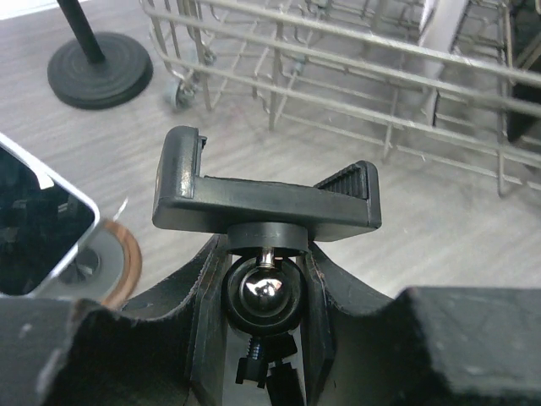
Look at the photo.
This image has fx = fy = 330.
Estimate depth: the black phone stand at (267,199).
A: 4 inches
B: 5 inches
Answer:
A: 4 inches
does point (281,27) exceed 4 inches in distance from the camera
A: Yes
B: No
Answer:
A: Yes
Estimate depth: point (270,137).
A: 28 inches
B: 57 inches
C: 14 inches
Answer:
C: 14 inches
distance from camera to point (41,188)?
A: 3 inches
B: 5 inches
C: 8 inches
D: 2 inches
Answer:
C: 8 inches
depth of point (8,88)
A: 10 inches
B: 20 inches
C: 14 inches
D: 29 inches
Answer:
C: 14 inches
